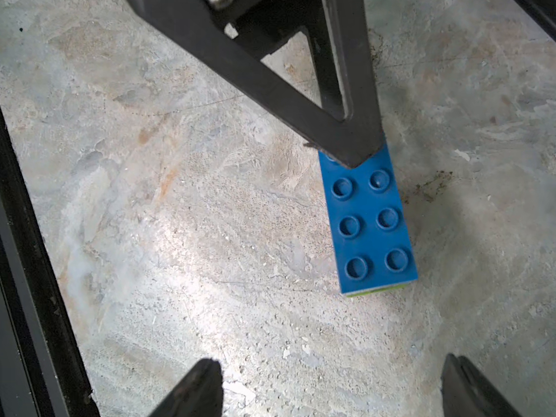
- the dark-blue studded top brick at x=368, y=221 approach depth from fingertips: 6.9 cm
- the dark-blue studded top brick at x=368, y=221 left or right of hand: Right
